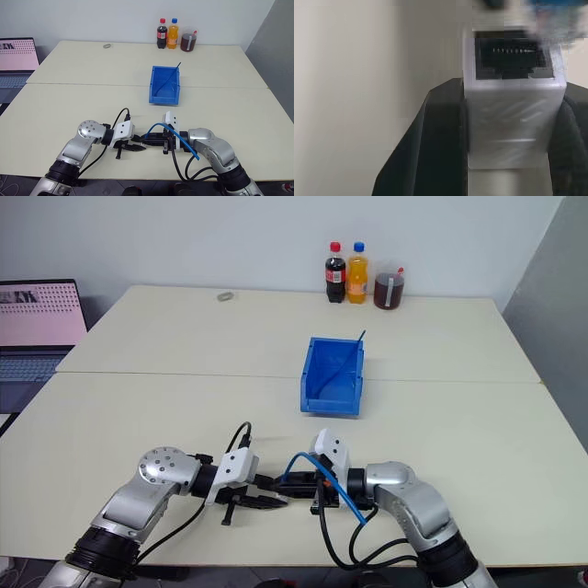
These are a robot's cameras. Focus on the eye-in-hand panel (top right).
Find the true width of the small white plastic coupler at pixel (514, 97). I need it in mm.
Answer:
approximately 20 mm
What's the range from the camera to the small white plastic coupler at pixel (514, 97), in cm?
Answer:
approximately 8.0 cm
